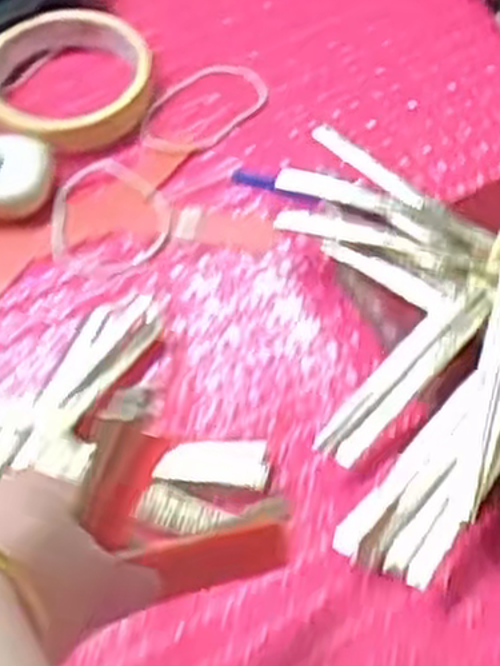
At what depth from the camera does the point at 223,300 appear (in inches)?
19.33

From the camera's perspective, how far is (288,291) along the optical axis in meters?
0.489

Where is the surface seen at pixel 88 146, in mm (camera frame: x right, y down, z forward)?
(-85, -100, 543)

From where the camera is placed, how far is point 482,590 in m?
0.400

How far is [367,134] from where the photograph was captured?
0.540 metres

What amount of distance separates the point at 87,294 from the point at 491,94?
0.809 feet

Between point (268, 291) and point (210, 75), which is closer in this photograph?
point (268, 291)

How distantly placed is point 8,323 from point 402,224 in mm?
189

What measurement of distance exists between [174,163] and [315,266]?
0.323ft

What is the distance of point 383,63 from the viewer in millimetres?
571

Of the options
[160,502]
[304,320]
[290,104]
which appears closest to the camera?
[160,502]

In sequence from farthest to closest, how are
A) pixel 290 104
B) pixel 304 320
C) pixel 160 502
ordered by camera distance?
pixel 290 104, pixel 304 320, pixel 160 502

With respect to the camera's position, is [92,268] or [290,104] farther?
[290,104]

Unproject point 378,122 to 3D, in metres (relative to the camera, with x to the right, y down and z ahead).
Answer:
(0.070, -0.115, 0.545)

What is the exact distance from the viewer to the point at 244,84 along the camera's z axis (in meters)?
0.558

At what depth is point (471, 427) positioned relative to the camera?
1.354 feet

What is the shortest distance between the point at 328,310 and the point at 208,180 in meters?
0.100

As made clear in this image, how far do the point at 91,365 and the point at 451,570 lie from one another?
17.4 cm

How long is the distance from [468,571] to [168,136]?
0.273 m

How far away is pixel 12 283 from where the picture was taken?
0.499 metres

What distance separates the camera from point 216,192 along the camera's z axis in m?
0.520

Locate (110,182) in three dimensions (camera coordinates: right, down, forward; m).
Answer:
(-0.071, -0.077, 0.522)
